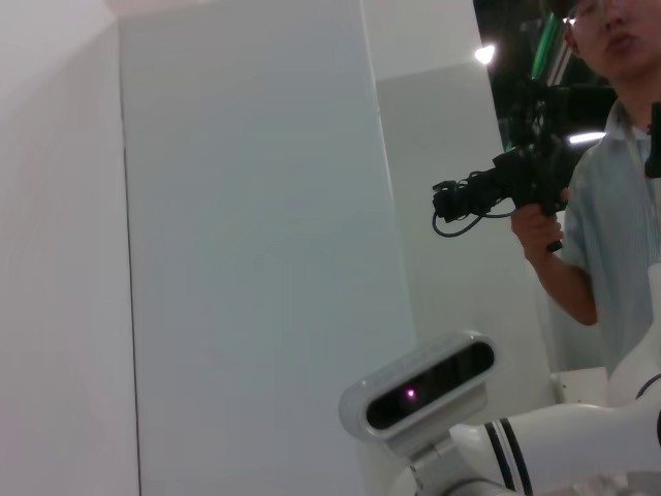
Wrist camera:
1. Depth reading at the surface at (294, 199)?
0.911 meters
2. Can you tell how far the surface at (51, 300) is from the camera?
0.702 meters
3. Which of the surface at (208, 96) and the surface at (30, 478) is at the greater distance from the camera?
the surface at (208, 96)
4. What depth would a depth sensor at the camera report for the surface at (308, 388)?
0.838 meters
5. Please report the distance between the lens and the surface at (202, 379).
0.861 meters
6. Find the depth of the surface at (326, 264).
0.879 meters
